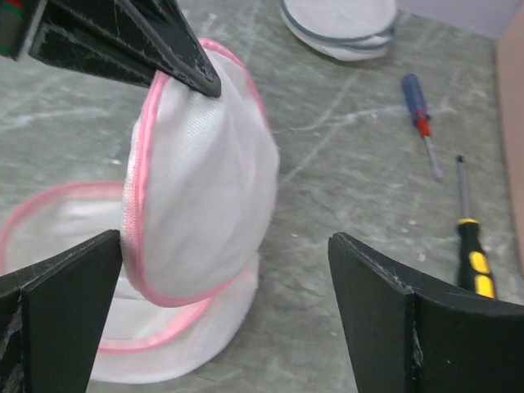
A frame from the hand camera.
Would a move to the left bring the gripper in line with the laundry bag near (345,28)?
No
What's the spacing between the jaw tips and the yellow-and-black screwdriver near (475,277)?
Approx. 11.1 inches
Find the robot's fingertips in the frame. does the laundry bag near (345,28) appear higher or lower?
Higher
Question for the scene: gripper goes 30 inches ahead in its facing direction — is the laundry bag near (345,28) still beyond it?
No
